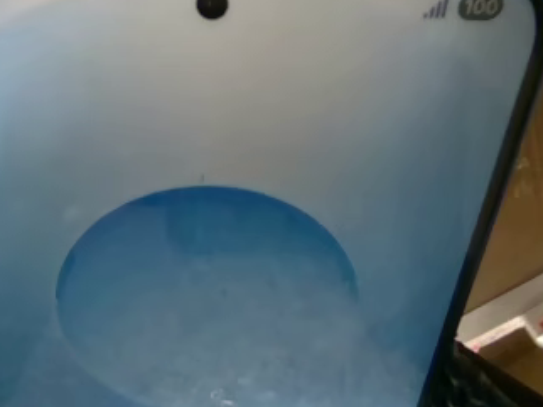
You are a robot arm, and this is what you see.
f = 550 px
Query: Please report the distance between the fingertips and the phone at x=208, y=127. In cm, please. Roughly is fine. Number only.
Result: 5
